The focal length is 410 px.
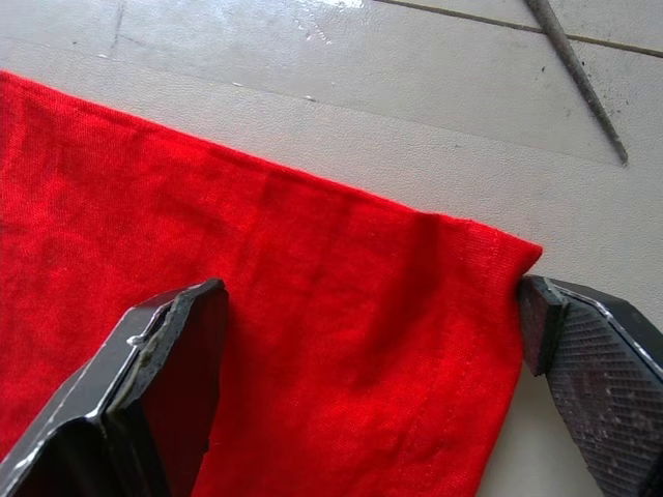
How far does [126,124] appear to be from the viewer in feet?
0.36

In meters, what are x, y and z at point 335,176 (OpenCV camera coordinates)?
(0.001, -0.019, 0.110)

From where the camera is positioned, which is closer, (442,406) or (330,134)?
(442,406)

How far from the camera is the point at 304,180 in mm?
104

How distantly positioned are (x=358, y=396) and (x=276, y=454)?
24 millimetres

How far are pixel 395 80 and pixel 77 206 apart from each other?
0.307 feet

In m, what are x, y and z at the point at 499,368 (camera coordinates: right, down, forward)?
(0.038, 0.028, 0.092)

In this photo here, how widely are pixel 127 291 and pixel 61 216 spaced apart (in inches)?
1.16

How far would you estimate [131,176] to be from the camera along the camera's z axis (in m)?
0.11

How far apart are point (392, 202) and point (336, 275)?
0.02 meters

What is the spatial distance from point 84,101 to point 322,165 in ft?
0.23

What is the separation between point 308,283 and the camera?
0.10 metres

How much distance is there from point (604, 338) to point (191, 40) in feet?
0.42

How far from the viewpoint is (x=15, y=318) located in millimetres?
107

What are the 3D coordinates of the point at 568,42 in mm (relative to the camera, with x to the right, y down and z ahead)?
(63, -54, 107)

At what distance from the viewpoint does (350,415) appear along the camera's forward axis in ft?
0.31

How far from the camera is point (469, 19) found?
0.364 ft

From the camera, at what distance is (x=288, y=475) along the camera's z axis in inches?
3.68

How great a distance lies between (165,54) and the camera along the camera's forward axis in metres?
0.12
